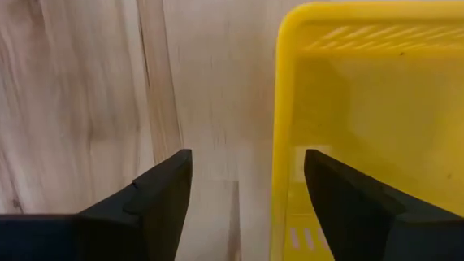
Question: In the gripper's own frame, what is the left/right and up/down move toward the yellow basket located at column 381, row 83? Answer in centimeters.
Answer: 6.7 cm right and 2.6 cm up, roughly.

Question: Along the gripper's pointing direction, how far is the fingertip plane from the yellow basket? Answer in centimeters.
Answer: 3.4 cm.

